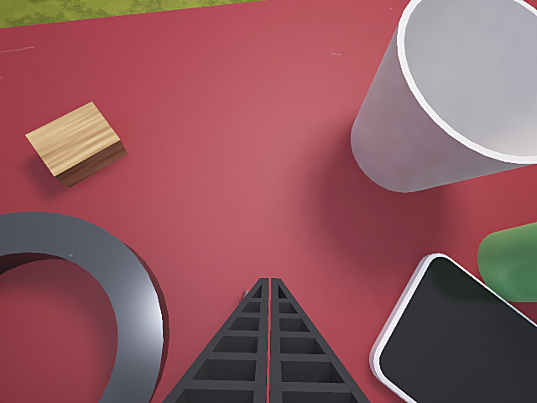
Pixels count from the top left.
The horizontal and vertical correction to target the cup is 10.9 centimetres to the right and 9.5 centimetres up.
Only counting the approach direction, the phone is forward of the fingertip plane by 0.9 centimetres.
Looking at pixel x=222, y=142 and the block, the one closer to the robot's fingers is pixel x=222, y=142.
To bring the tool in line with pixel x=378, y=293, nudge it right.
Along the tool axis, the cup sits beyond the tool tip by 6.1 centimetres.
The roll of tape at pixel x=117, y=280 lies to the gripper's left.
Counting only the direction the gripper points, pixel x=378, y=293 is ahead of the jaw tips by 2.3 centimetres.
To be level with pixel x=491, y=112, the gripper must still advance 4.9 centimetres.
